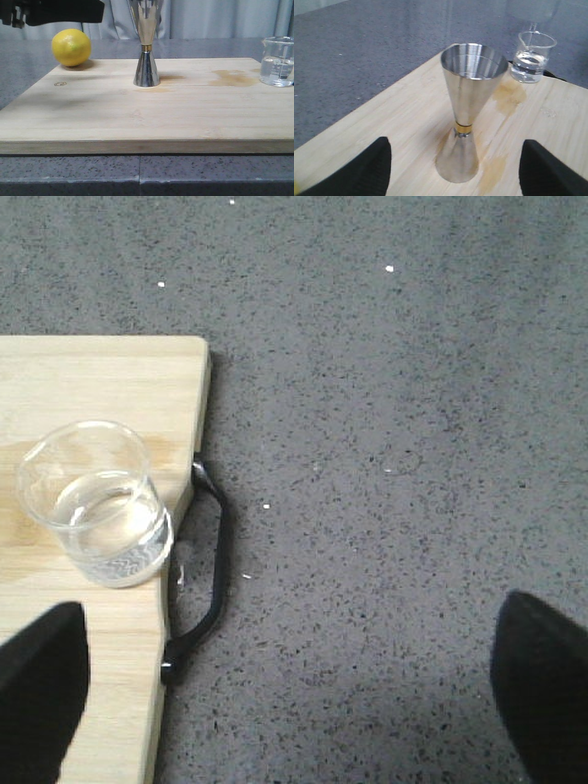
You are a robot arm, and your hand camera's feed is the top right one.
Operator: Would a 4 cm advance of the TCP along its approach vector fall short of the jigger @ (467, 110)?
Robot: yes
